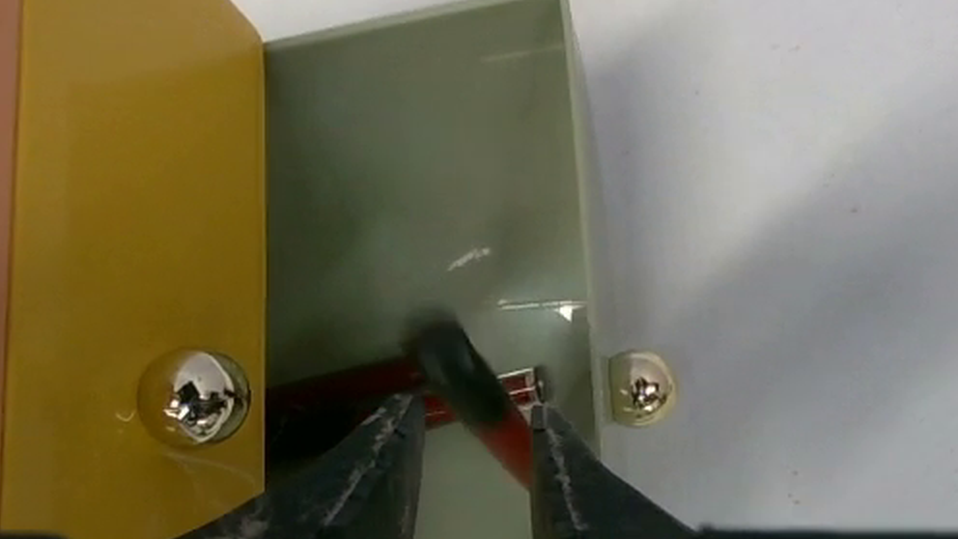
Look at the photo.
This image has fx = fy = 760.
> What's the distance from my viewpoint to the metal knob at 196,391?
6.3 in
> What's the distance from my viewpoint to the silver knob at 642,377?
8.5 in
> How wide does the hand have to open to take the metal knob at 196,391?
0.9 in
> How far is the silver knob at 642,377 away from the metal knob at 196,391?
4.6 in
